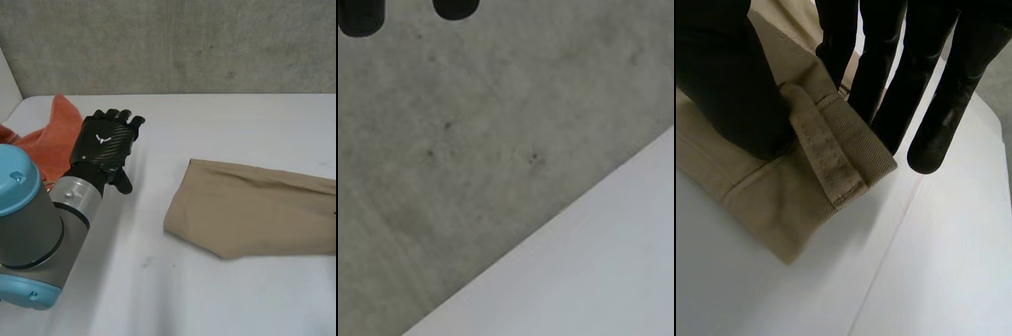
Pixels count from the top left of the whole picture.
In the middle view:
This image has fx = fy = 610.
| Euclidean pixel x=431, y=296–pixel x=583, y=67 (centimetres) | 35.4 |
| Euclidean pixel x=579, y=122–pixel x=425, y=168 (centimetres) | 21.8 |
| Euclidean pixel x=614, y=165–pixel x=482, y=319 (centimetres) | 33.1 |
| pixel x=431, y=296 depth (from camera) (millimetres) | 692 |
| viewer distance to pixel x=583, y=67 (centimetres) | 80.7 |
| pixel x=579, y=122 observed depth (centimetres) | 79.8 |
